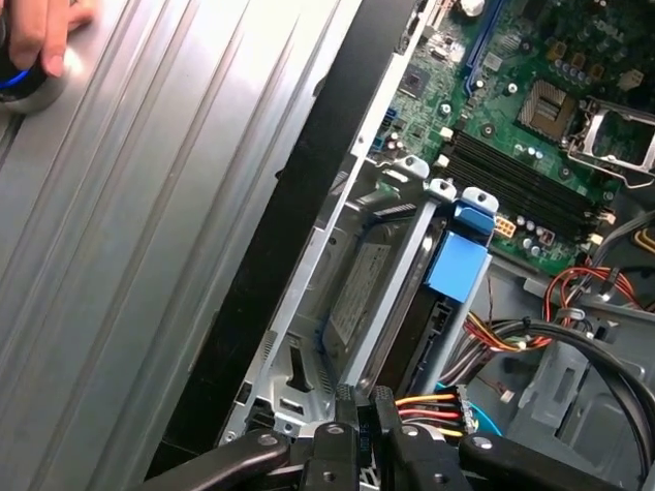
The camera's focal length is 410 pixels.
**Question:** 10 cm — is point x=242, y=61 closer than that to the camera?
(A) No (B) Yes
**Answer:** A

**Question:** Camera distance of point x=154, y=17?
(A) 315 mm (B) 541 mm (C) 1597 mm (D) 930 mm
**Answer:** A

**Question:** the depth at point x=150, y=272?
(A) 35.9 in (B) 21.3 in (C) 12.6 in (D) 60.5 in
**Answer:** C

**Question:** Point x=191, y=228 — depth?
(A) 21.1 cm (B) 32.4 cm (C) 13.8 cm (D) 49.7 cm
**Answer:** B

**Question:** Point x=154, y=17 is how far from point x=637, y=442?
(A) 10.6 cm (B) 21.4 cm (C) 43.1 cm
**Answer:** C

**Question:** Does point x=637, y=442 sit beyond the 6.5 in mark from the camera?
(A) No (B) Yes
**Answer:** B

